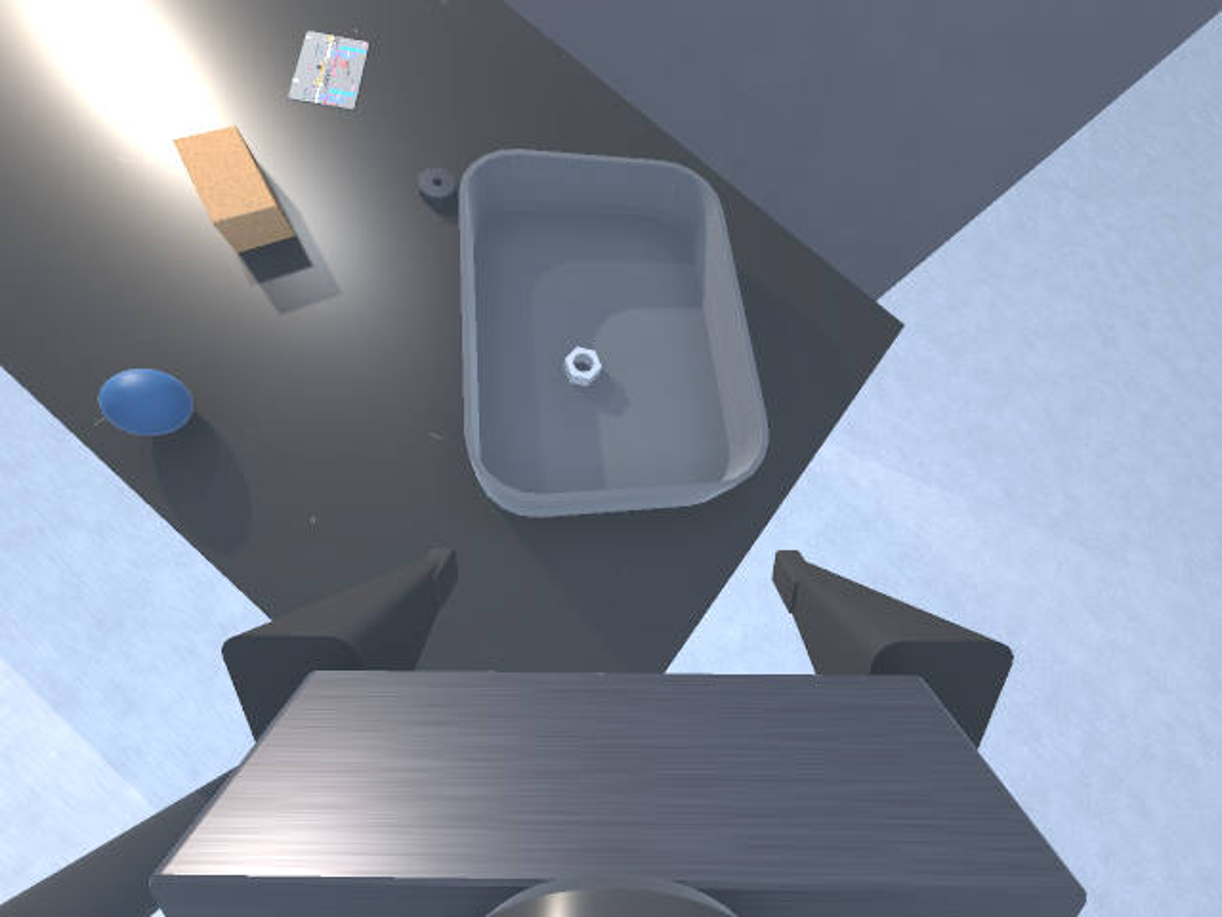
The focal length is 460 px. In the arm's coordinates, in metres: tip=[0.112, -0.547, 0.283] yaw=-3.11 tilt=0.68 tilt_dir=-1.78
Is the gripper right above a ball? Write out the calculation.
Ball: pixel (146, 402)
Going straight down, the gripper lands at: (567, 581)
Offset right in the image ≈ -0.264 m
Offset up in the image ≈ 0.102 m
Image right, in the arm's axes = (cos(yaw), sin(yaw)) = (cos(-3.11), sin(-3.11)) = (-1.000, -0.032)
Image up, in the arm's axes = (-sin(yaw), cos(yaw)) = (0.032, -1.000)
Move = offset right × image right + offset up × image up = -0.264 × (-1.000, -0.032) + 0.102 × (0.032, -1.000) = (0.267, -0.094) m
Goal = tip + move = (0.112, -0.547) + (0.267, -0.094) = (0.379, -0.641) m
Length of the move = √(0.267² + (-0.094)²) = 0.283 m
Lined up (within 0.02 m)? 0.283 ≥ 0.02, so no
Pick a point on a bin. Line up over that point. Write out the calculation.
Bin: pixel (621, 300)
Going straight down, the gripper lands at: (567, 581)
Offset right in the image ≈ 0.040 m
Offset up in the image ≈ 0.239 m
Image right, in the arm's axes = (cos(yaw), sin(yaw)) = (cos(-3.11), sin(-3.11)) = (-1.000, -0.032)
Image up, in the arm's axes = (-sin(yaw), cos(yaw)) = (0.032, -1.000)
Move = offset right × image right + offset up × image up = 0.040 × (-1.000, -0.032) + 0.239 × (0.032, -1.000) = (-0.032, -0.240) m
Goal = tip + move = (0.112, -0.547) + (-0.032, -0.240) = (0.080, -0.787) m
Length of the move = √((-0.032)² + (-0.240)²) = 0.242 m
Lined up already (within 0.02 m)? 0.242 ≥ 0.02, so no
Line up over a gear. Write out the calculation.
Gear: pixel (438, 188)
Going straight down, the gripper lands at: (567, 581)
Offset right in the image ≈ -0.122 m
Offset up in the image ≈ 0.324 m
Image right, in the arm's axes = (cos(yaw), sin(yaw)) = (cos(-3.11), sin(-3.11)) = (-1.000, -0.032)
Image up, in the arm's axes = (-sin(yaw), cos(yaw)) = (0.032, -1.000)
Move = offset right × image right + offset up × image up = -0.122 × (-1.000, -0.032) + 0.324 × (0.032, -1.000) = (0.132, -0.320) m
Goal = tip + move = (0.112, -0.547) + (0.132, -0.320) = (0.244, -0.867) m
Length of the move = √(0.132² + (-0.320)²) = 0.346 m
Lined up already (within 0.02 m)? 0.346 ≥ 0.02, so no
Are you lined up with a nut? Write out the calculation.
Nut: pixel (583, 358)
Going straight down, the gripper lands at: (567, 581)
Offset right in the image ≈ 0.007 m
Offset up in the image ≈ 0.176 m
Image right, in the arm's axes = (cos(yaw), sin(yaw)) = (cos(-3.11), sin(-3.11)) = (-1.000, -0.032)
Image up, in the arm's axes = (-sin(yaw), cos(yaw)) = (0.032, -1.000)
Move = offset right × image right + offset up × image up = 0.007 × (-1.000, -0.032) + 0.176 × (0.032, -1.000) = (-0.001, -0.176) m
Goal = tip + move = (0.112, -0.547) + (-0.001, -0.176) = (0.111, -0.723) m
Length of the move = √((-0.001)² + (-0.176)²) = 0.176 m
Lined up (within 0.02 m)? 0.176 ≥ 0.02, so no
